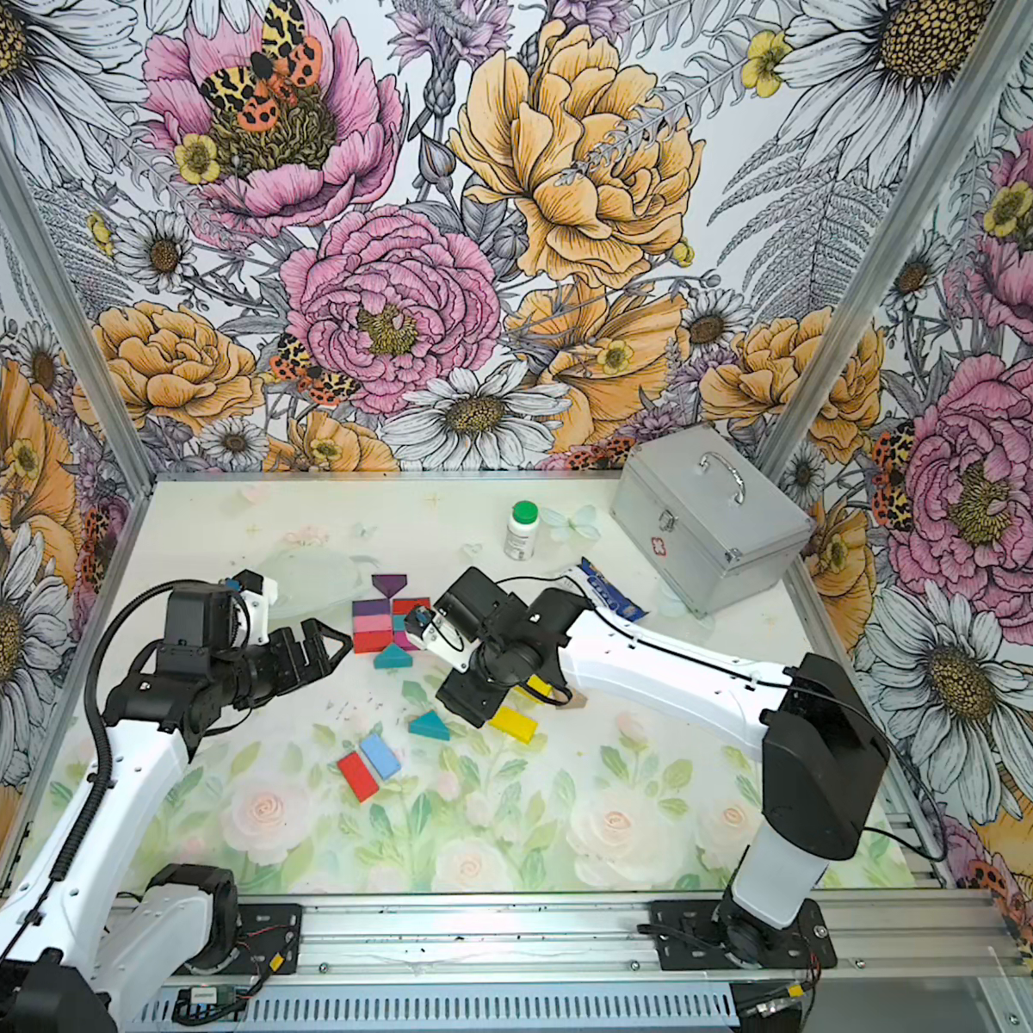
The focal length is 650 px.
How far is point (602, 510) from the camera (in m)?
1.193
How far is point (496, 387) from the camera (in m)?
1.128
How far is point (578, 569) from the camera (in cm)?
106.6
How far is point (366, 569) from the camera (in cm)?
111.2
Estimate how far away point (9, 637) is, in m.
0.883
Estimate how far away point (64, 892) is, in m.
0.430
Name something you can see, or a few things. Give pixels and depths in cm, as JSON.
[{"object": "purple triangular block", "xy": [388, 584], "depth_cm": 107.1}, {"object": "teal triangular block", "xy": [429, 724], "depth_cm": 91.1}, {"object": "teal triangle lower cluster", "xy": [392, 657], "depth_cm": 97.5}, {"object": "silver metal case", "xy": [680, 500], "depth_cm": 99.3}, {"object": "white bottle green cap", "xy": [518, 541], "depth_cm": 107.7}]
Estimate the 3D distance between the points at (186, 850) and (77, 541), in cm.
52.1
